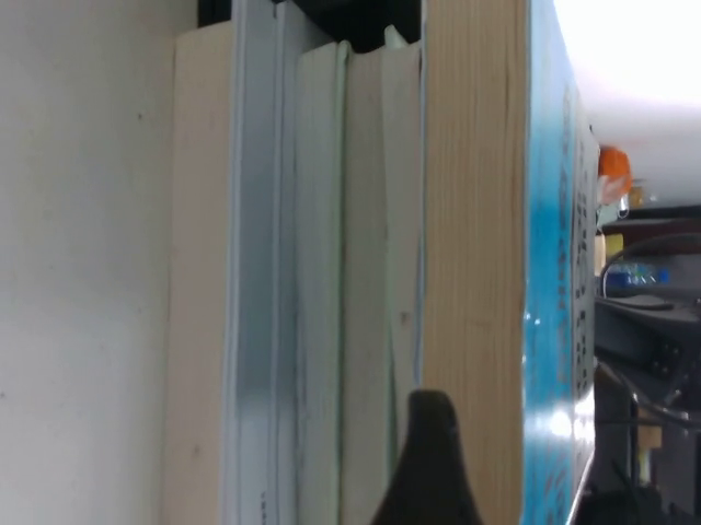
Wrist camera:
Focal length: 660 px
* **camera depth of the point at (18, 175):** 197 mm
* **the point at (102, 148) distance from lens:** 228 mm
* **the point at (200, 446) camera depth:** 236 mm
